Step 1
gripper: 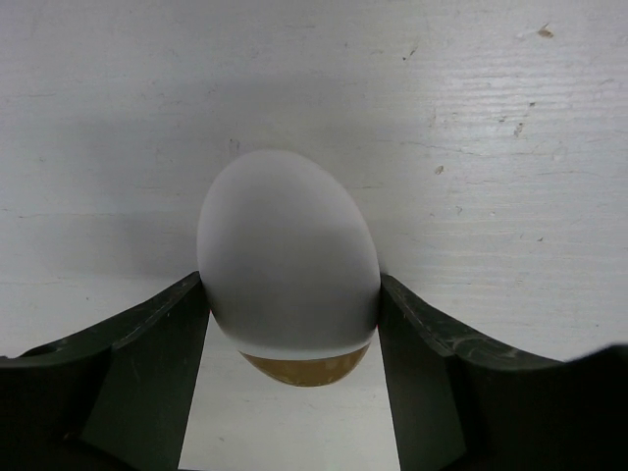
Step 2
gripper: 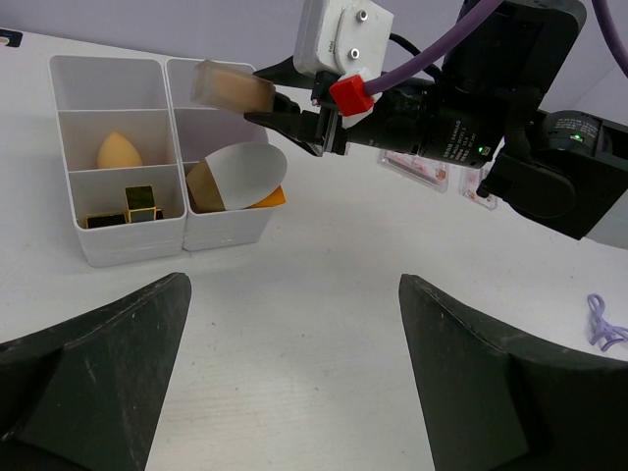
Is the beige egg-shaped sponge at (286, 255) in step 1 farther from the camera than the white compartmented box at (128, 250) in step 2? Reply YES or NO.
NO
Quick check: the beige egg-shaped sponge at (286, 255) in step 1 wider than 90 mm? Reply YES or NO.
NO
